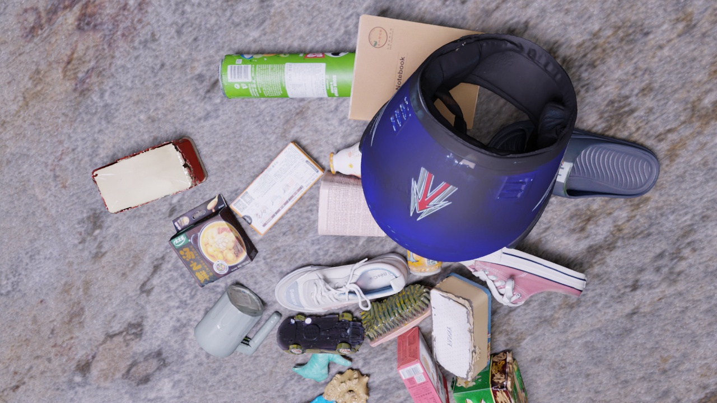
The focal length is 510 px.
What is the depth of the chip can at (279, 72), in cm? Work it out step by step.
Edges: (219, 75), (352, 74)
Actual size parallel to the image plane ≈ 20.6 cm
Size in pixels = √((352 - 219)² + (75 - 74)²) = 133 px
Depth = focal length · actual size / size in pixels = 510 · 20.6 / 133 = 79.0 cm
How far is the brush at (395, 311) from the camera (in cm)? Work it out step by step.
Edges: (361, 322), (430, 289)
Actual size parallel to the image plane ≈ 13.2 cm
Size in pixels = √((430 - 361)² + (322 - 289)²) = 76 px
Depth = focal length · actual size / size in pixels = 510 · 13.2 / 76 = 88.6 cm
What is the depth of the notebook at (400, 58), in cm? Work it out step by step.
Edges: (353, 72), (479, 87)
Actual size parallel to the image plane ≈ 18.8 cm
Size in pixels = √((479 - 353)² + (87 - 72)²) = 127 px
Depth = focal length · actual size / size in pixels = 510 · 18.8 / 127 = 75.5 cm
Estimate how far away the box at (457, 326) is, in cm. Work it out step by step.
Edges: (460, 275), (460, 378)
Actual size parallel to the image plane ≈ 16.8 cm
Size in pixels = 378 - 275 = 103 px
Depth = focal length · actual size / size in pixels = 510 · 16.8 / 103 = 83.2 cm
